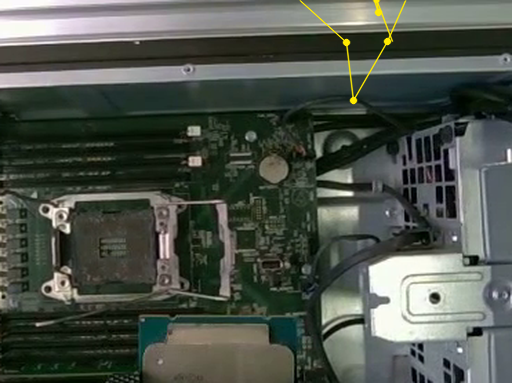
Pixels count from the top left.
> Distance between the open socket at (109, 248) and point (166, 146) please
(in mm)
81 mm
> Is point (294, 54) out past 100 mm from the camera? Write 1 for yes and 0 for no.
1
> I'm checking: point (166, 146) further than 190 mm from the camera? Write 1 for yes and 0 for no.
1
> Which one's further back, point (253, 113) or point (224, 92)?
point (253, 113)
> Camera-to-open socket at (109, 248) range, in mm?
373 mm
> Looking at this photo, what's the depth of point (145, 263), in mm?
375 mm
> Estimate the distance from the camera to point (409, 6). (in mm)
423 mm
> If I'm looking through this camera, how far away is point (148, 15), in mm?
402 mm
